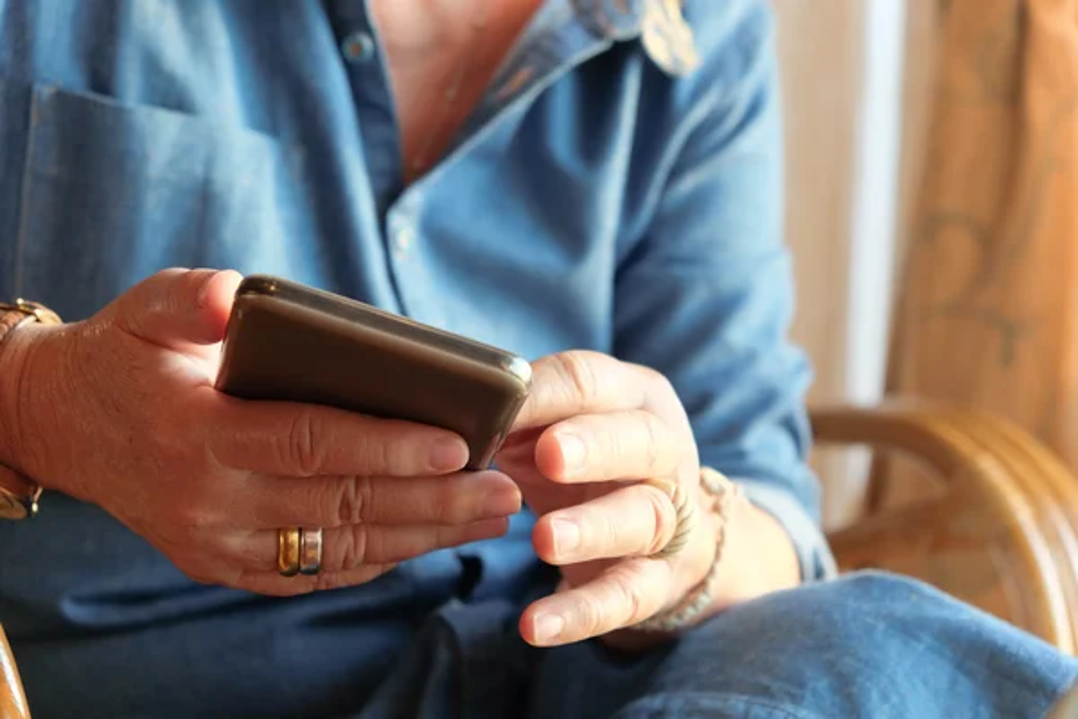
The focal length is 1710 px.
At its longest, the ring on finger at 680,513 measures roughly 0.022m.
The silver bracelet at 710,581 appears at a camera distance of 0.579m.
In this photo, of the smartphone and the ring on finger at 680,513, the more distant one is the ring on finger.
